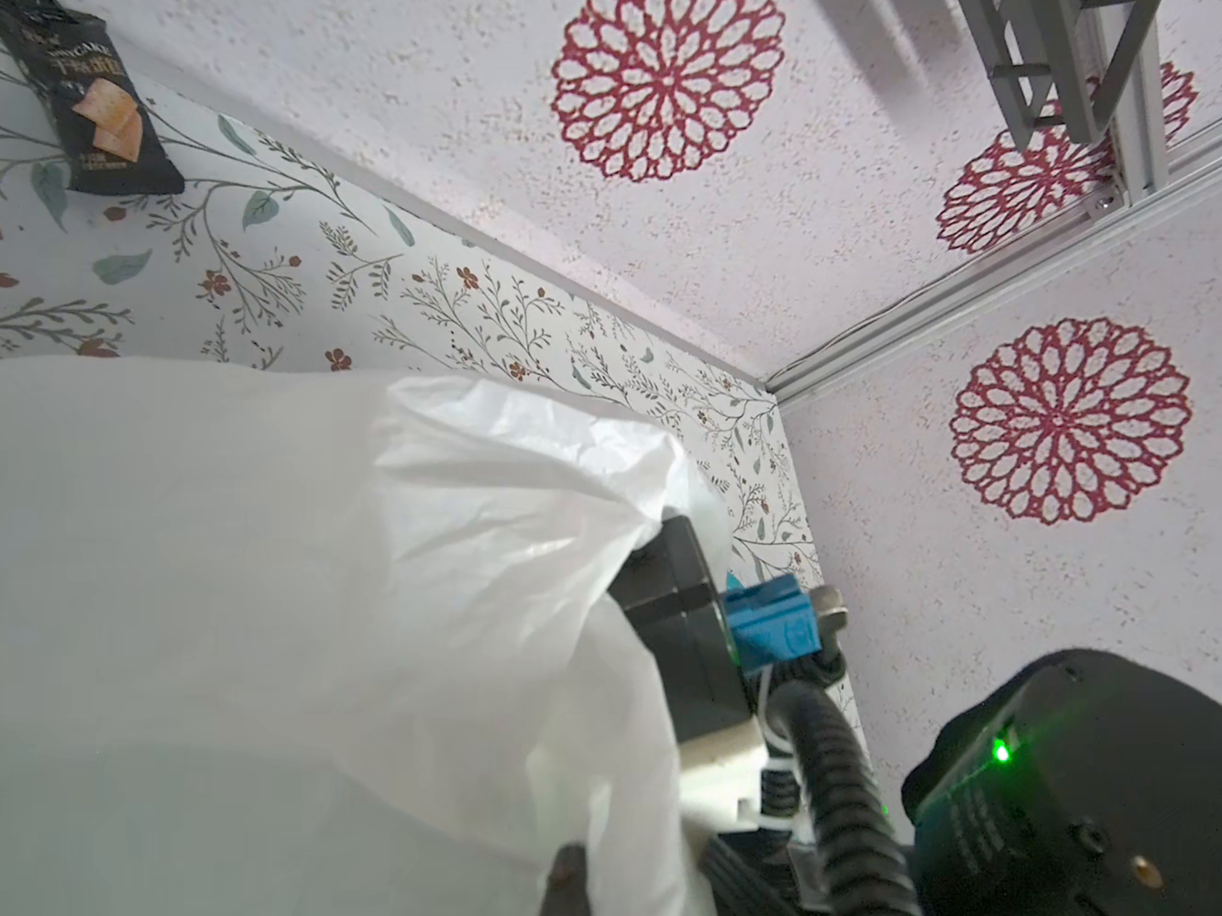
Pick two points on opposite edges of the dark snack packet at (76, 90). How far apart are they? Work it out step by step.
True size ≈ 3.9 cm
Edge pixels: (47, 105), (123, 67)
Size in pixels = √((123 − 47)² + (105 − 67)²) = 85 px
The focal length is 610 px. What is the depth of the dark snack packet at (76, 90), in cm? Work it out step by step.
Depth = focal length × true size ÷ size in pixels = 610 × 3.9 ÷ 85 = 28.0 cm
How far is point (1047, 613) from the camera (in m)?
0.674
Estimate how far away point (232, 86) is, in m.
0.395
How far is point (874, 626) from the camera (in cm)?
79.7
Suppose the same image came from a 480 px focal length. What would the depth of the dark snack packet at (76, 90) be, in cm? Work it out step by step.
Depth = focal length × true size ÷ size in pixels = 480 × 3.9 ÷ 85 = 22.0 cm
